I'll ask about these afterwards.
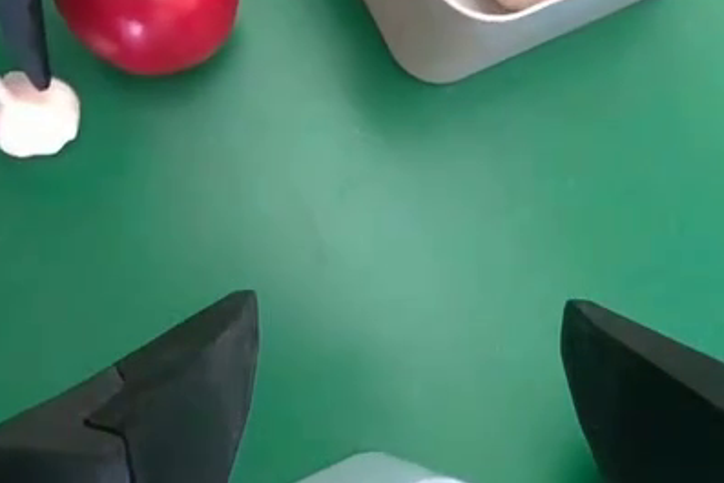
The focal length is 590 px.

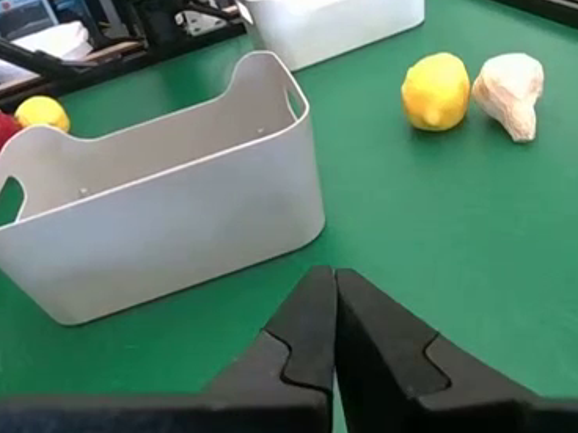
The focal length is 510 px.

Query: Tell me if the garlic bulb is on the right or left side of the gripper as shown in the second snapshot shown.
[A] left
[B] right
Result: B
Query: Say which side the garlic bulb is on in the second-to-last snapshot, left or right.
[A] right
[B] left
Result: B
